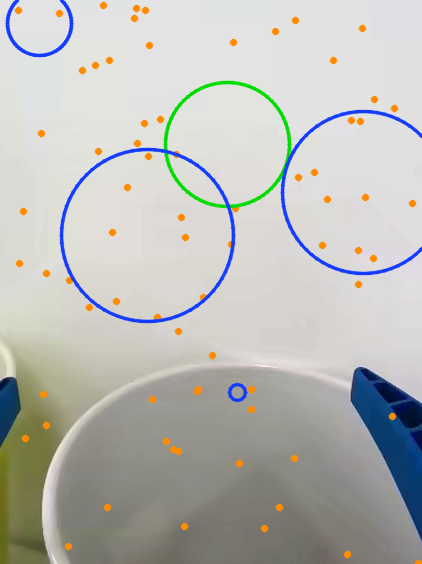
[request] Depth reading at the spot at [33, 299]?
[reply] The camera is 34.1 cm from the spot at [33, 299].
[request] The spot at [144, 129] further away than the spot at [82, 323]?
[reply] no
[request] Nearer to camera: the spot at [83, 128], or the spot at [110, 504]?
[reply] Closer: the spot at [110, 504]
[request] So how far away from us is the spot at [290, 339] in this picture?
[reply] About 30.3 cm from the camera.
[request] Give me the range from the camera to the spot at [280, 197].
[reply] 27.8 cm or so.
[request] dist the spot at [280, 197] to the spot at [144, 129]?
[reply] Best guess: 9.8 cm.
